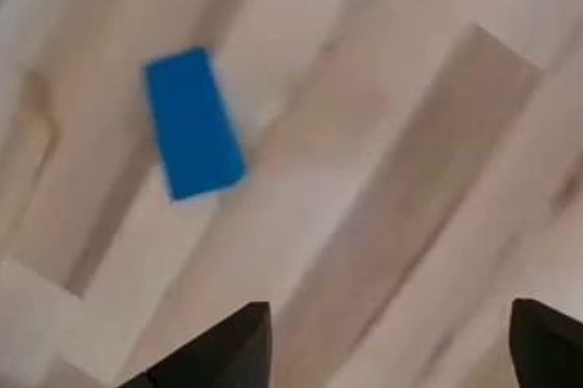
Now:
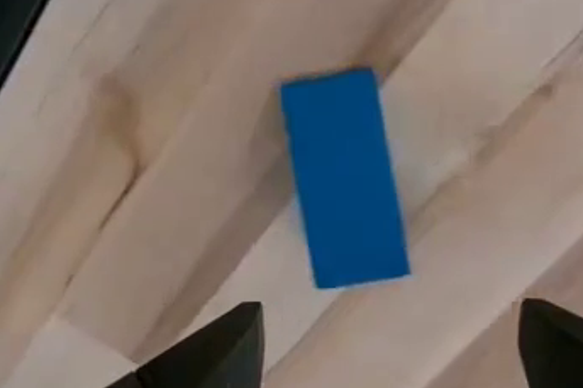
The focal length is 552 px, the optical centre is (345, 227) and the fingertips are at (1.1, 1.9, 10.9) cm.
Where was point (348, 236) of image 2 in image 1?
[195, 163]
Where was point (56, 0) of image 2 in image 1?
out of view
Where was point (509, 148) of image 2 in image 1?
[310, 96]
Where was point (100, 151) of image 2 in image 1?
[30, 125]
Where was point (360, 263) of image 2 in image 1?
[201, 179]
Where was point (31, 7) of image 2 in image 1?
out of view
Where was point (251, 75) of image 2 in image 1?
[124, 61]
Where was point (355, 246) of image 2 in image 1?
[201, 169]
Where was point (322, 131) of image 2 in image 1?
[172, 92]
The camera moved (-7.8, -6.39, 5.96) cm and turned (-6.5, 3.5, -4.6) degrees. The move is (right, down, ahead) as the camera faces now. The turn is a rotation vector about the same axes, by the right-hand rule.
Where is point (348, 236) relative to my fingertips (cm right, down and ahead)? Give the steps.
Same point in image 1: (195, 163)
Lens distortion: small
With the camera's turn undone = (195, 163) rotated by (6.5, -3.5, 4.6) degrees = (163, 83)
Disparity in x = 163 − 348 = -185 px
Pixels from centre = 163 − 345 = -182 px
Depth = (focal length × move right − pixels from centre × move ahead) / disparity = (552 × (-7.8) − (-182) × 5.96) / (-185) = (-4305.6 − (-1084.72)) / (-185) = -3220.88 / (-185) = 17.4 cm
Right of the camera = (x − centre x) × depth / focal length = (348 − 345) × 17.4 / 552 = 0.1 cm
Down from the camera = (y − centre y) × depth / focal length = (236 − 227) × 17.4 / 552 = 0.3 cm
Offset = (right, down, depth) − fingertips = (0.1, 0.3, 17.4) − (1.1, 1.9, 10.9) = (-1.0, -1.6, 6.5) cm
Would closing now pinch that exact spot? no
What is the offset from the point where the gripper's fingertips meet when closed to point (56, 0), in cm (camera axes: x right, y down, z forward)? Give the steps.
Same point in image 1: out of view, so can't triangulate
Estimated depth ≈ 16.2 cm
Right of the camera ≈ -8.6 cm
Down from the camera ≈ -6.8 cm
Offset = (right, down, depth) − fingertips = (-8.6, -6.8, 16.2) − (1.1, 1.9, 10.9) = (-9.7, -8.7, 5.3) cm
Would closing now pinch that exact spot? no
